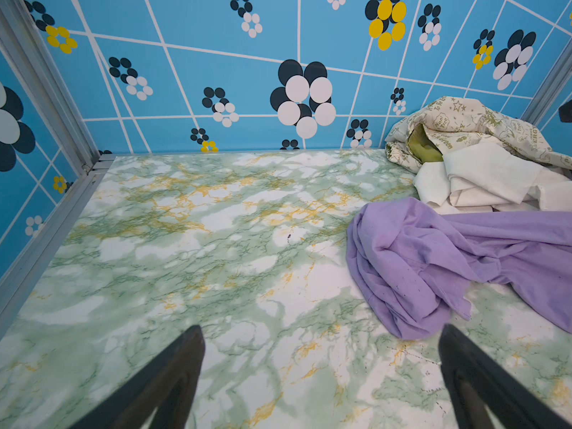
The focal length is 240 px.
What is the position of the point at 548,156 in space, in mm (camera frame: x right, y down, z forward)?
(528, -108, 406)

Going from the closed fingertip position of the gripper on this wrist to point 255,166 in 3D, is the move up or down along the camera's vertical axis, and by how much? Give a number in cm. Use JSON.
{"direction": "up", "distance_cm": 14.8}

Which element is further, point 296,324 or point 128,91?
point 128,91

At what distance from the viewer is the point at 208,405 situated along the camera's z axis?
0.264 metres

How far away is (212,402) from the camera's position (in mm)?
266

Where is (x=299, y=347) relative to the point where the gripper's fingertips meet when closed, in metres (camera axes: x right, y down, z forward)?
(0.007, 0.103, 0.201)

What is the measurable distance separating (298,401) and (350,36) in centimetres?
59.3

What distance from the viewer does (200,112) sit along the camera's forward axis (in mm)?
551

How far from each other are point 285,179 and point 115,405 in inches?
18.28

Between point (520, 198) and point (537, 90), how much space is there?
0.492 m

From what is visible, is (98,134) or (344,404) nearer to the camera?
(344,404)

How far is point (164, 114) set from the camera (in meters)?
0.546

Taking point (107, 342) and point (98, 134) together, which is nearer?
point (107, 342)

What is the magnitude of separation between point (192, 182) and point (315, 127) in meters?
0.317

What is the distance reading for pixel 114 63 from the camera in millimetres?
474

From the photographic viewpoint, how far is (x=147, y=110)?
0.537 meters

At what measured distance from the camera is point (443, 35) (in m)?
0.492

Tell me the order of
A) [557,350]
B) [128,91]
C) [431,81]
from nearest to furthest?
[557,350]
[128,91]
[431,81]

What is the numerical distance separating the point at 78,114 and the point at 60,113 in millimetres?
31

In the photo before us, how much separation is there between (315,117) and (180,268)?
0.433 m

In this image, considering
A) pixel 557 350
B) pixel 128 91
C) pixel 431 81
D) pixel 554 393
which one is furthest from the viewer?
pixel 431 81

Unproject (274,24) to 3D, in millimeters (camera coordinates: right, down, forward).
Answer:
(-20, -346, 454)

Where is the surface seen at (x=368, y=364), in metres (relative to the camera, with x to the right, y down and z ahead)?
(0.100, 0.164, 0.280)

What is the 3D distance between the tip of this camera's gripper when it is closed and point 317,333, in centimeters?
23.2

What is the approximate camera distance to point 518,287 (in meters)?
0.328

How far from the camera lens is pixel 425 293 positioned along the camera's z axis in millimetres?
288

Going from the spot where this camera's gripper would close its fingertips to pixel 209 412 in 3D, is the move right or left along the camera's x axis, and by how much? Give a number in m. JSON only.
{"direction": "left", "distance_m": 0.086}
